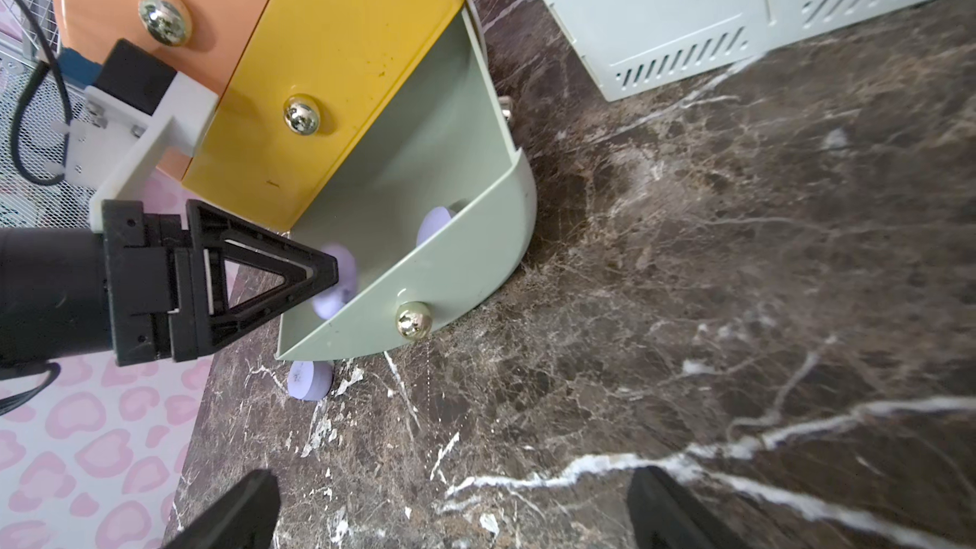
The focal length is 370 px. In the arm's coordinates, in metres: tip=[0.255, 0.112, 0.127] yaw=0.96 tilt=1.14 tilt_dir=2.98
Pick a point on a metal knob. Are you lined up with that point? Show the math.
Metal knob: at (414, 320)
Going straight down, the gripper lands at: (625, 493)
Gap right in the image: about -0.082 m
Gap up in the image: about 0.084 m
Image right, in the arm's axes = (cos(yaw), sin(yaw)) = (cos(0.96), sin(0.96)) = (0.574, 0.819)
Image up, in the arm's axes = (-sin(yaw), cos(yaw)) = (-0.819, 0.574)
Move = gap right * image right + gap up * image up = -0.082 * (0.574, 0.819) + 0.084 * (-0.819, 0.574) = (-0.116, -0.019) m
Goal = tip + move = (0.255, 0.112) + (-0.116, -0.019) = (0.139, 0.093) m
Length of the move = sqrt((-0.116)^2 + (-0.019)^2) = 0.118 m
Lined up (within 0.02 m)? 0.118 >= 0.02, so no
